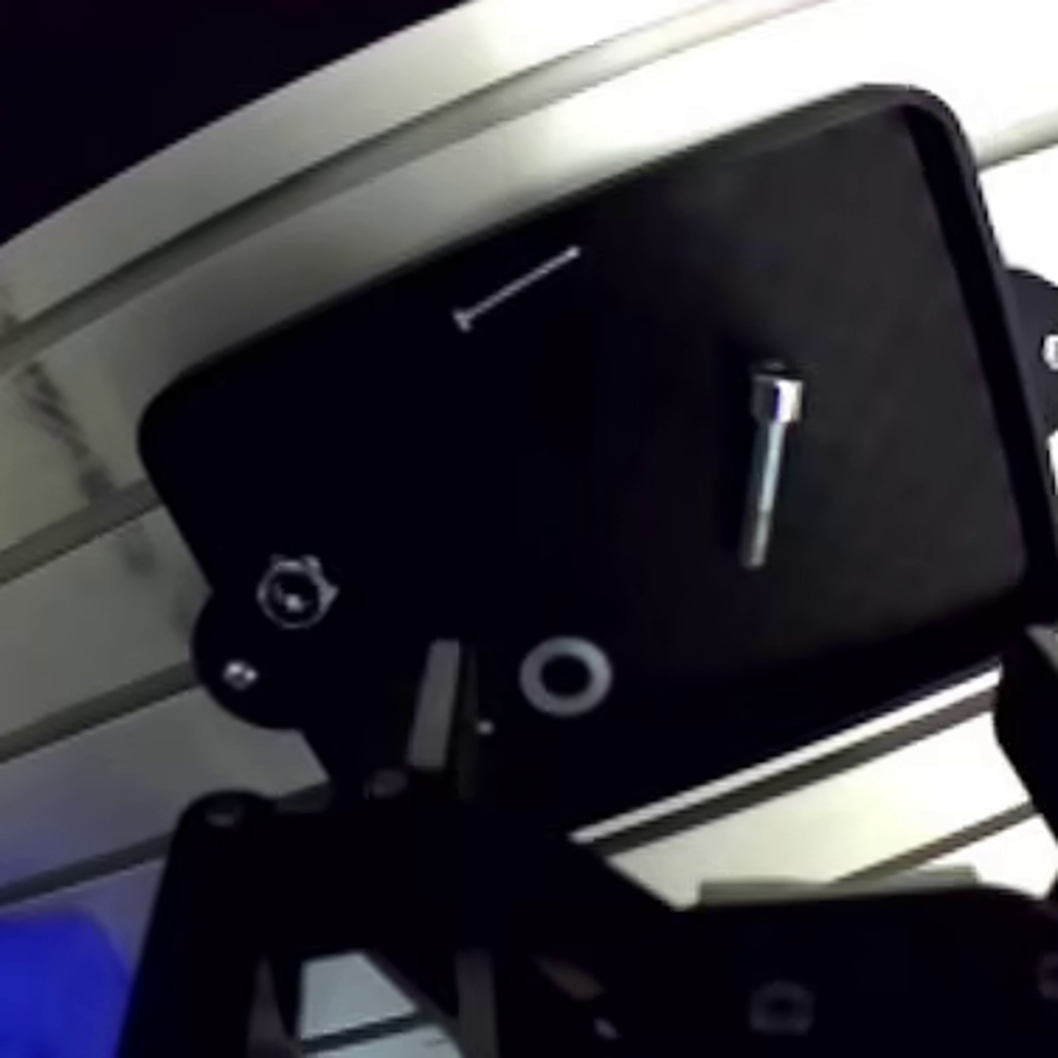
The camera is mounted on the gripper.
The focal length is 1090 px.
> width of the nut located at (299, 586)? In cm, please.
2 centimeters wide.
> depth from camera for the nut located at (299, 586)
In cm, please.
That's 26 centimeters.
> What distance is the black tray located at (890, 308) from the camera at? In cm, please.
24 centimeters, roughly.
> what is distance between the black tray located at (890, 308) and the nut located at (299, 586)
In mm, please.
Approximately 157 millimeters.
